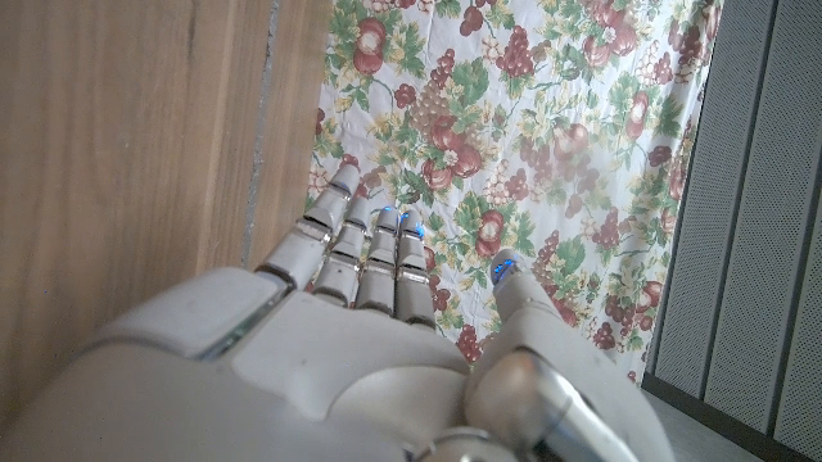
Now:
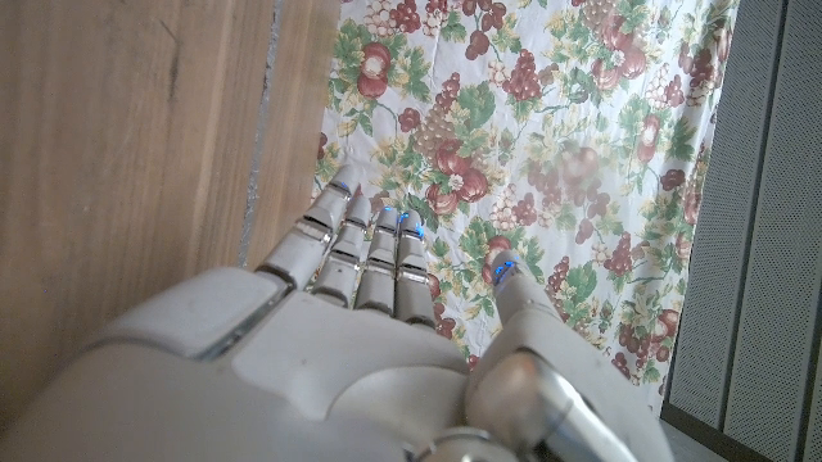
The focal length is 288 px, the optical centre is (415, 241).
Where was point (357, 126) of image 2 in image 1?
[354, 102]
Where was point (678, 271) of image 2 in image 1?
[663, 244]
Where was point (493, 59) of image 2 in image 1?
[487, 35]
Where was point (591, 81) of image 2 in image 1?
[583, 58]
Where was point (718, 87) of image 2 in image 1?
[706, 65]
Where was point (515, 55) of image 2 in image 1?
[509, 32]
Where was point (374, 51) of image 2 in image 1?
[370, 27]
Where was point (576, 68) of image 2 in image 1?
[568, 45]
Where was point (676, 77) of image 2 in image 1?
[665, 55]
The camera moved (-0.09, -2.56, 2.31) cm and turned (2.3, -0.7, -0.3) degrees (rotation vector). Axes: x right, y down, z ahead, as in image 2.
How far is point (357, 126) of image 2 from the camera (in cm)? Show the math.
Match in image 1: (354, 102)
Lens distortion: small, but non-square pixels can throw off triangulation
Depth ≈ 54.6 cm
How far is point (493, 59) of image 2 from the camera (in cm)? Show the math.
Match in image 1: (487, 35)
Lens distortion: small, but non-square pixels can throw off triangulation
Depth ≈ 57.2 cm
